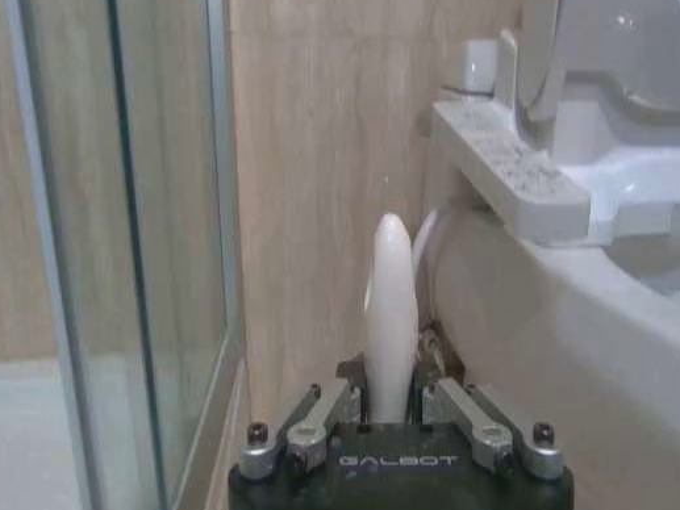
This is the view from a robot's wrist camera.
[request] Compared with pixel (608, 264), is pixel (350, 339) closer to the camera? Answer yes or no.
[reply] no
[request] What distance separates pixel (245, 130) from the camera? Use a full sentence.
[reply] From where the picture was taken, pixel (245, 130) is about 29.7 in away.
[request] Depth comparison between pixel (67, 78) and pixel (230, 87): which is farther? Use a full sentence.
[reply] Of pixel (67, 78) and pixel (230, 87), the more remote from the camera is pixel (230, 87).
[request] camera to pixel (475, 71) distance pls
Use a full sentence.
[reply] Looking through the camera, pixel (475, 71) is about 24.5 in away.
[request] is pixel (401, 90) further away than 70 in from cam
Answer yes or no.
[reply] no
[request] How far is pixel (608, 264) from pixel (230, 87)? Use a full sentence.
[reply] Measured point to point, pixel (608, 264) and pixel (230, 87) are 23.5 in apart.
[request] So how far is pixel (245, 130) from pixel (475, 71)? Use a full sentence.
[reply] The Euclidean distance from pixel (245, 130) to pixel (475, 71) measures 15.5 in.
